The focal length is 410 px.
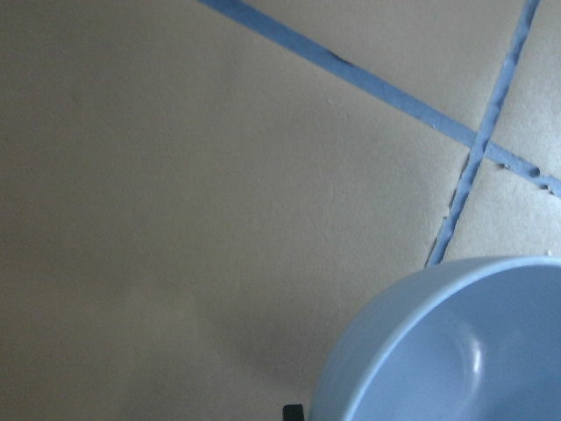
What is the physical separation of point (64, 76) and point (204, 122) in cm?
5.9

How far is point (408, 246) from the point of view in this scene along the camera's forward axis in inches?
8.79

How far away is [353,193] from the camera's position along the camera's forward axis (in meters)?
0.21

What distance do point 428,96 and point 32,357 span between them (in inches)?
8.93

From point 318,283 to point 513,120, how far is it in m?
0.15

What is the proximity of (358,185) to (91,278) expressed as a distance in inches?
5.28

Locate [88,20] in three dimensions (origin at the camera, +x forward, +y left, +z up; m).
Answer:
(0.168, 0.079, 0.080)

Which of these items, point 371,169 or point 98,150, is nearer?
point 98,150

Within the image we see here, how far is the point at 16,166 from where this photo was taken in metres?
0.16

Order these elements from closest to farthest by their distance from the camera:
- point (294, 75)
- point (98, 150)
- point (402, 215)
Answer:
point (98, 150)
point (294, 75)
point (402, 215)

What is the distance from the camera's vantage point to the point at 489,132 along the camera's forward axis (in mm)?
235

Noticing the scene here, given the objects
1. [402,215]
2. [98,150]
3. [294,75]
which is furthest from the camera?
[402,215]

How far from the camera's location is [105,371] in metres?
0.18

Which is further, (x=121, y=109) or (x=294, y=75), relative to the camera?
(x=294, y=75)

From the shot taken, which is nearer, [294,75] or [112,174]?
[112,174]

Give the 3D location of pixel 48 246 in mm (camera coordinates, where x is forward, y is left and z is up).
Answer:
(170, 97, -14)

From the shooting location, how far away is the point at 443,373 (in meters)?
0.19

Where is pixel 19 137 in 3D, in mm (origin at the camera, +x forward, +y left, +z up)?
(164, 105, 30)

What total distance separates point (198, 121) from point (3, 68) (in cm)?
7.8

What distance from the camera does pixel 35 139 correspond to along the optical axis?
6.52 inches

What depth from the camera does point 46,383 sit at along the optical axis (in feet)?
0.57

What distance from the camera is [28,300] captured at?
0.554 ft

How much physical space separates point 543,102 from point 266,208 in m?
0.18
